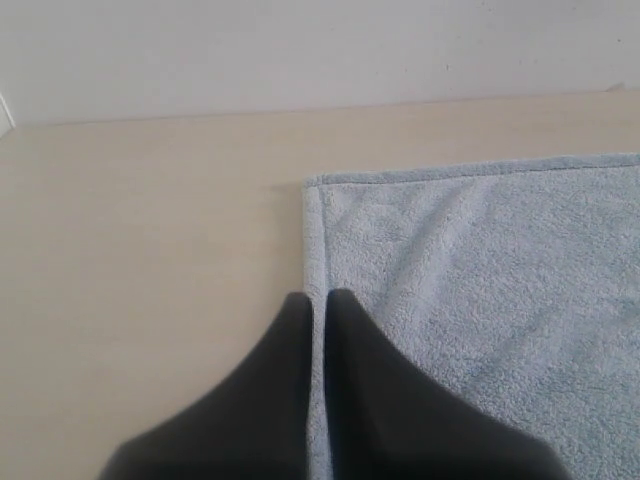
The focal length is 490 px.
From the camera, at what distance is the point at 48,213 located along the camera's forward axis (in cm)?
50.5

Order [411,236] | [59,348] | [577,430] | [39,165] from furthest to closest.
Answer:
[39,165] > [411,236] > [59,348] > [577,430]

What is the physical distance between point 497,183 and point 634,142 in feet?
0.596

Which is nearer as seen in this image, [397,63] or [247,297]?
[247,297]

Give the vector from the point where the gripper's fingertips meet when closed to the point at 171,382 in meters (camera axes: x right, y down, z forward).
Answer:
(-0.097, 0.075, 0.202)

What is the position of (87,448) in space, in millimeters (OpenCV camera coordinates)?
(-133, 134, 288)

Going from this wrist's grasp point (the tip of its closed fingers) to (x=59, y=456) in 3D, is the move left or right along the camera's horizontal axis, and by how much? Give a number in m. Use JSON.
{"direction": "left", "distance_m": 0.150}

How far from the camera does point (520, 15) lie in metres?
0.599

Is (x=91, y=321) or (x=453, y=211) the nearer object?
(x=91, y=321)

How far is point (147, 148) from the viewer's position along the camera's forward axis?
61.3cm

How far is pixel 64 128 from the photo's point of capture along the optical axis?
2.234 ft

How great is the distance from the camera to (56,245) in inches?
18.04

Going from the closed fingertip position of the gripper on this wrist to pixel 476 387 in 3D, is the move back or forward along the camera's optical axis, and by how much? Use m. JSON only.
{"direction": "forward", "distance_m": 0.179}

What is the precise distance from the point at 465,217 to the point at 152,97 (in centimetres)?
45.7

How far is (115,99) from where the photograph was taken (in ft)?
2.215

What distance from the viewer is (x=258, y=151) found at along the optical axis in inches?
23.12

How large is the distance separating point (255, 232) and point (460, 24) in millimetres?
374

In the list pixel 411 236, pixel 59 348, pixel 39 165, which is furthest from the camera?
pixel 39 165

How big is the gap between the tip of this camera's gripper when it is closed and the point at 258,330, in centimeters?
24.2

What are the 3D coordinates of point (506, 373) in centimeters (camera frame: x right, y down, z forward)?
(11.6, 9.6, 30.6)

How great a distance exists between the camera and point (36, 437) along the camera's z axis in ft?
0.974

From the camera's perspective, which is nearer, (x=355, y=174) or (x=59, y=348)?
(x=59, y=348)

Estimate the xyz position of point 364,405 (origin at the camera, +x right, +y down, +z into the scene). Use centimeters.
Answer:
(0.6, 2.6, 6.8)

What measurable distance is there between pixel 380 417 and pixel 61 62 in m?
0.707

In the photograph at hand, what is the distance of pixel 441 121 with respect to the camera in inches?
24.22

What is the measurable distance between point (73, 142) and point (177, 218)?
0.259 meters

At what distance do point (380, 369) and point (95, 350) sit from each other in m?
0.327
